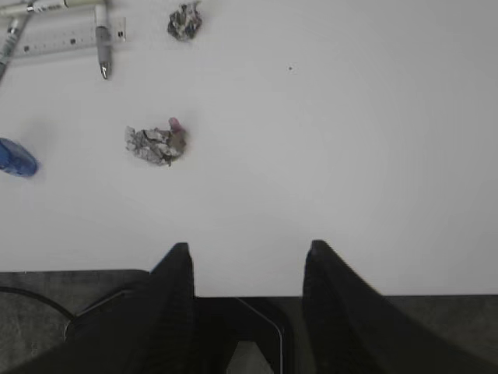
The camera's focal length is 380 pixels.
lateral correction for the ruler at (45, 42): Left by 20.1 cm
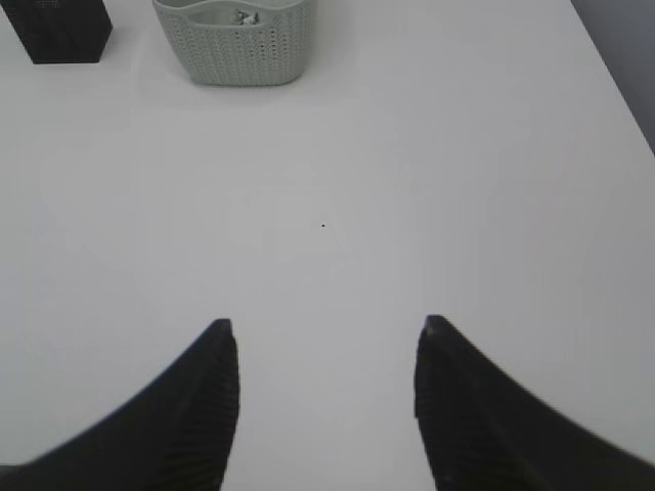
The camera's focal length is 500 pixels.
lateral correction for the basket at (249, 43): Left by 6.3 cm
